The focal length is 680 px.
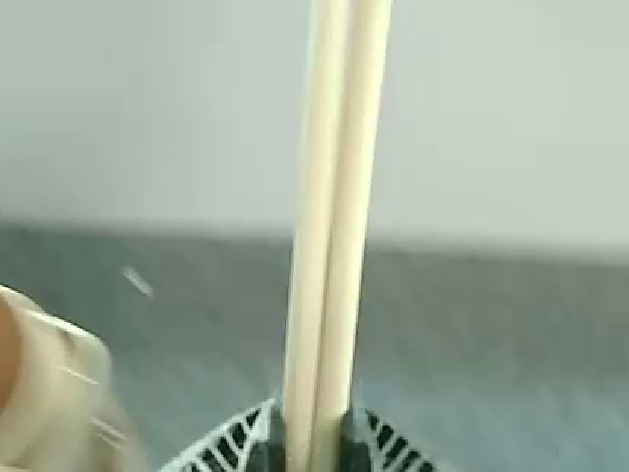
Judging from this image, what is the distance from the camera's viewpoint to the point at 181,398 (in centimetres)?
40.5

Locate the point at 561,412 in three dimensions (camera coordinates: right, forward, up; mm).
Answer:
(146, 391, -104)

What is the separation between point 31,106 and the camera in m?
0.430

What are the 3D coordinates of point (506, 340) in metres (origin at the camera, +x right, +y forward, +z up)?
(0.122, 0.422, -0.066)

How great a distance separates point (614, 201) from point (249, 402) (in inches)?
11.26

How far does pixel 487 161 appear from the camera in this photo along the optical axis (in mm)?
448

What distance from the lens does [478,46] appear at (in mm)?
382

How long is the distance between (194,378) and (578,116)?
28.2 cm

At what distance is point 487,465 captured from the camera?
37.4 centimetres

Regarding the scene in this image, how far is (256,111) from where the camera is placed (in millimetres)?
424

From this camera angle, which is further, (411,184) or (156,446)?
(411,184)

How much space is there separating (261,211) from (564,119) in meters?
0.212

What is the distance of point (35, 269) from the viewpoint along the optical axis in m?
0.465

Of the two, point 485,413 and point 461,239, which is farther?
point 461,239

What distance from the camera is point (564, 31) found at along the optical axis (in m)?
0.372

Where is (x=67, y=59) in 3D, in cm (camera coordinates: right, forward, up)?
(-13.7, 40.1, 9.7)

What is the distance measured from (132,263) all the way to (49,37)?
0.148 meters

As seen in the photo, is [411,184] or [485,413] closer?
[485,413]

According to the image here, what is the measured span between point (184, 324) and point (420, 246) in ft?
0.546

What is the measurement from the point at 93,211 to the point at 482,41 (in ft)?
0.942

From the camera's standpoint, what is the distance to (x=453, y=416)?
0.392 meters
